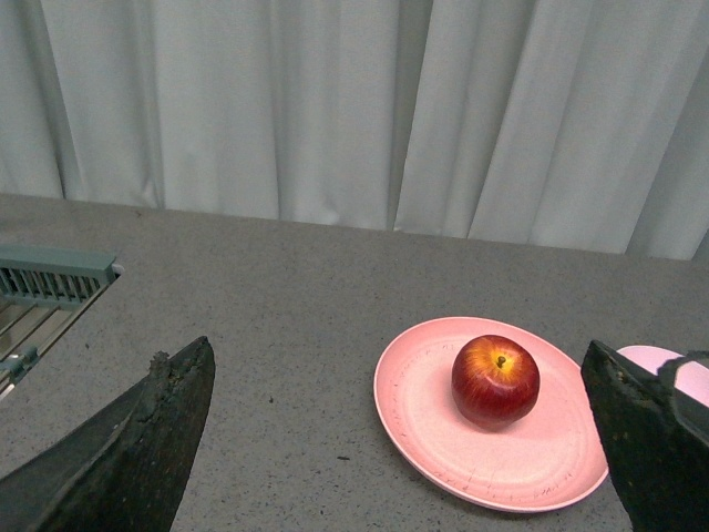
the point at (183,395) distance from the point at (362,156) (centimetres): 64.3
camera range to the point at (362,156) (centimetres): 69.0
the point at (404,347) behind the point at (677,398) (depth) (centimetres): 40.8
